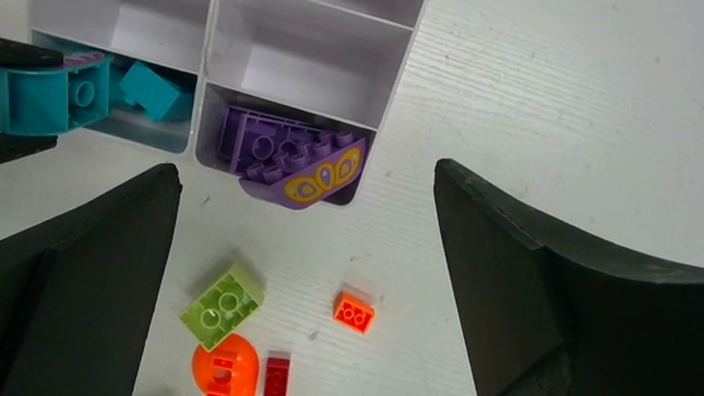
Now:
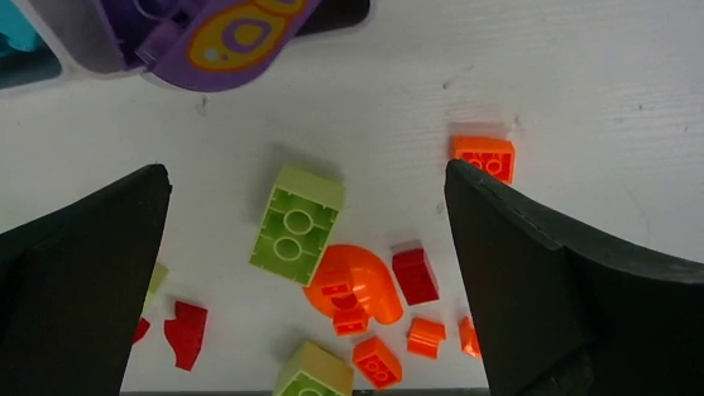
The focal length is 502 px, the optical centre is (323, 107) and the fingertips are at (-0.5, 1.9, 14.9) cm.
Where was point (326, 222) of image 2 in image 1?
[246, 310]
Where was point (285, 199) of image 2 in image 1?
[228, 284]
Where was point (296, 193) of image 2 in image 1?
[239, 282]
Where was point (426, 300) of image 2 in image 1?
out of view
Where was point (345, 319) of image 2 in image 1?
[216, 390]
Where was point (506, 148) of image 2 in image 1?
[370, 311]
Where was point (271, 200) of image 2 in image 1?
[220, 280]
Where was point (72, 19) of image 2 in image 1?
[205, 131]
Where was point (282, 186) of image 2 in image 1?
[233, 274]
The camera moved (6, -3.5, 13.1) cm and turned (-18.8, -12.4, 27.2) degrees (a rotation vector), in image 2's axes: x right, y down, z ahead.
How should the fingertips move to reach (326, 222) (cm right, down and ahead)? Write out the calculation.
In image 1: (246, 310)
Lens distortion: small
Without the rotation = (246, 310) rotated by (18.8, 12.4, -27.2) degrees = (411, 128)
Disparity in y = 128 − 222 = -94 px
Pixels from centre = 128 − 107 = 21 px
Depth = (focal length × move down − pixels from centre × move ahead) / disparity = (502 × (-3.5) − 21 × 13.1) / (-94) = (-1757 − 275.1) / (-94) = -2032.1 / (-94) = 21.6 cm
Right of the camera = (x − centre x) × depth / focal length = (326 − 323) × 21.6 / 502 = 0.1 cm
Down from the camera = (y − centre y) × depth / focal length = (222 − 107) × 21.6 / 502 = 4.9 cm
From the fingertips = (right, down, depth) − fingertips = (0.1, 4.9, 21.6) − (-0.5, 1.9, 14.9) = (0.6, 3.0, 6.7) cm
Would the fingertips close on that exact spot? no
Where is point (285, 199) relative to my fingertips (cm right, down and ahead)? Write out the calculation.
In image 1: (228, 284)
Lens distortion: small
Without the rotation = (228, 284) rotated by (18.8, 12.4, -27.2) degrees = (385, 114)
Disparity in x = 385 − 285 = 100 px
Pixels from centre = 385 − 323 = 62 px
Depth = (focal length × move right − pixels from centre × move ahead) / disparity = (502 × 6 − 62 × 13.1) / 100 = (3012 − 812.2) / 100 = 2199.8 / 100 = 22.0 cm
Right of the camera = (x − centre x) × depth / focal length = (285 − 323) × 22.0 / 502 = -1.7 cm
Down from the camera = (y − centre y) × depth / focal length = (199 − 107) × 22.0 / 502 = 4.0 cm
From the fingertips = (right, down, depth) − fingertips = (-1.7, 4.0, 22.0) − (-0.5, 1.9, 14.9) = (-1.2, 2.1, 7.1) cm
Would the fingertips close on that exact spot? no
